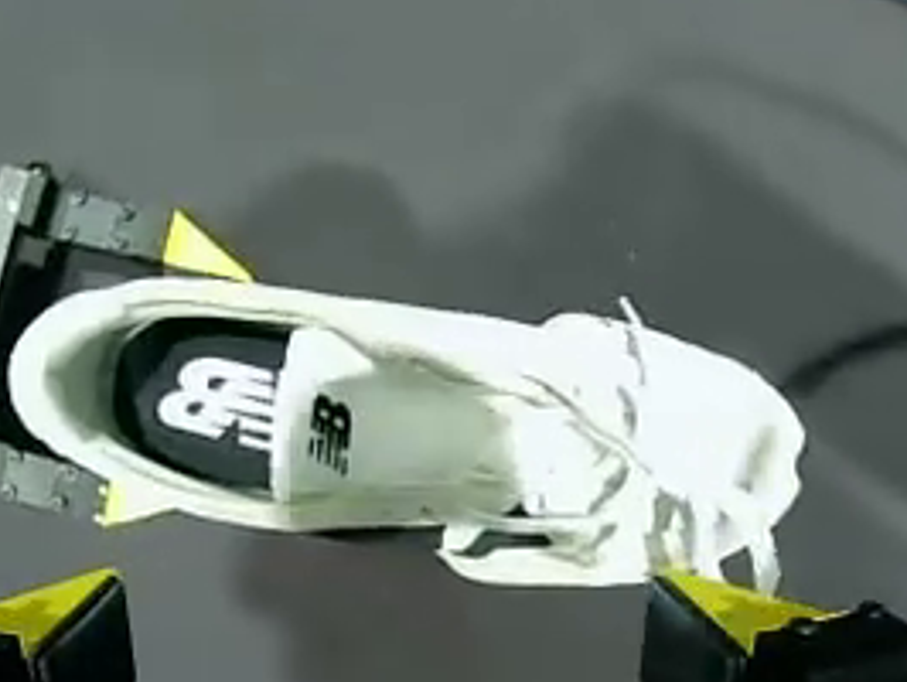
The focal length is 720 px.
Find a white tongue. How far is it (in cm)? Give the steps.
Location: (383, 427)
Edges: (277, 411), (506, 447)
Span in pixels = √((506 − 277)² + (447 − 411)²) = 232 px
Real span ≈ 7.2 cm
Distance from the camera = focal length × real span ÷ span in pixels = 720 × 7.2 ÷ 232 = 22.3 cm
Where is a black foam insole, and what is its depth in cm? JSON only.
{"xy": [192, 376], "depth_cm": 26.3}
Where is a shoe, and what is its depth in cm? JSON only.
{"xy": [308, 373], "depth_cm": 21.0}
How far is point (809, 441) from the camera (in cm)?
30.3
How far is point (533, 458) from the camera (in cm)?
22.5
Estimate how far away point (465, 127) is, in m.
0.315
